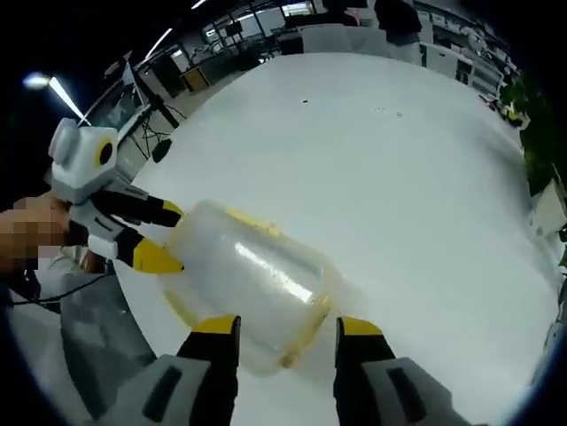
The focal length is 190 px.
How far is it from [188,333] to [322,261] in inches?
8.29

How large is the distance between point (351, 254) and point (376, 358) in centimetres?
15.0

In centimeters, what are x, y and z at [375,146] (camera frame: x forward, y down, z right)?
(25.3, -12.5, 14.4)

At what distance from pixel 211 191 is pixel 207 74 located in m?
4.890

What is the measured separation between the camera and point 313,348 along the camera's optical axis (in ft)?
0.540

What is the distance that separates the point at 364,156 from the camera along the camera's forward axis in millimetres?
250

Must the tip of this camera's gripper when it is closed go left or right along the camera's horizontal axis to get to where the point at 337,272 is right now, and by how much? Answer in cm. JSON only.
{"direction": "right", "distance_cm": 4.7}

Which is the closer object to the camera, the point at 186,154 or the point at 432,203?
the point at 432,203

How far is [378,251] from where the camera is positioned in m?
0.190

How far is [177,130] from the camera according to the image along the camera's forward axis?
53.3cm

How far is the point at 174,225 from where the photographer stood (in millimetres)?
205

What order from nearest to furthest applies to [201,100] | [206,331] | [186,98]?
[206,331] < [201,100] < [186,98]

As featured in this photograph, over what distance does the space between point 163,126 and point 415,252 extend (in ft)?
11.887

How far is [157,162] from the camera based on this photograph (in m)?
0.465

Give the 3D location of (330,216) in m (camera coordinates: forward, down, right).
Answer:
(0.225, -0.010, 0.056)

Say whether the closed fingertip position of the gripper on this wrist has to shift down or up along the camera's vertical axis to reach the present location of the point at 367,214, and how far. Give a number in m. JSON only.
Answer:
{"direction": "up", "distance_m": 0.069}

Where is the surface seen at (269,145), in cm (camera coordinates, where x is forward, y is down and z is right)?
(31.9, -14.7, -2.7)

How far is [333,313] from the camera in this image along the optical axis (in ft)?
0.579

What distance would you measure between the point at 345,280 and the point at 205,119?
0.591 meters

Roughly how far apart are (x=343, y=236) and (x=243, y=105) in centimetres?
46.9

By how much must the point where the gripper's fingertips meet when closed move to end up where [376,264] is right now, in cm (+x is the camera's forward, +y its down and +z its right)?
(5.7, -1.2, 9.0)

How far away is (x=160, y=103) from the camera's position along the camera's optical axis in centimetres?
57.9

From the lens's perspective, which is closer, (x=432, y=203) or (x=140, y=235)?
(x=140, y=235)

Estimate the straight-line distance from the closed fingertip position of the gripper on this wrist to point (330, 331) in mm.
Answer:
78

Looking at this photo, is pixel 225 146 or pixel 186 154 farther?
pixel 186 154

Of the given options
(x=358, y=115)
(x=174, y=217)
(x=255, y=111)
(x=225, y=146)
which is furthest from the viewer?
(x=255, y=111)

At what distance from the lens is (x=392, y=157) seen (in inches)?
9.31
